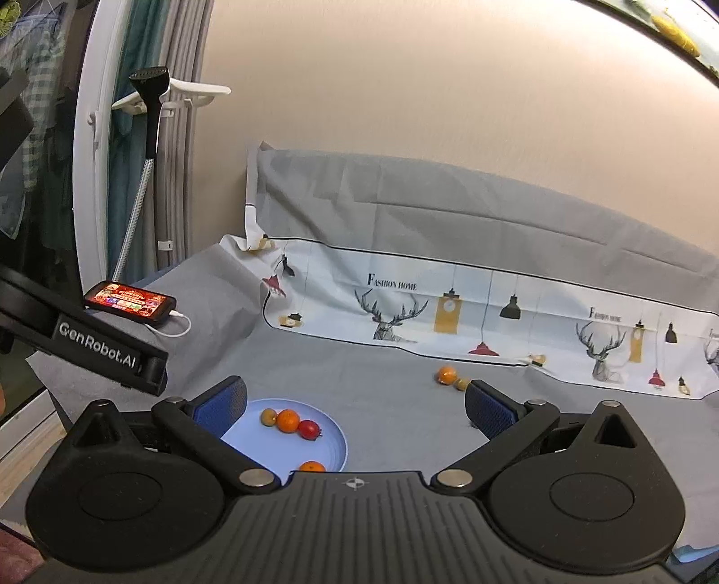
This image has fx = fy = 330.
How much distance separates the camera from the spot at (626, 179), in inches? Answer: That's 30.2 in.
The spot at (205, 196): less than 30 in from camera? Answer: No
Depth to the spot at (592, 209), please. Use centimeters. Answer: 72.8 cm, roughly.
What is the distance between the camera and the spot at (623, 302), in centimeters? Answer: Somewhere near 72.8 cm.
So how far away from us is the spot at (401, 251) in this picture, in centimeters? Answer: That's 82.5 cm.
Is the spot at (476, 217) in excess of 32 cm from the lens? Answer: Yes
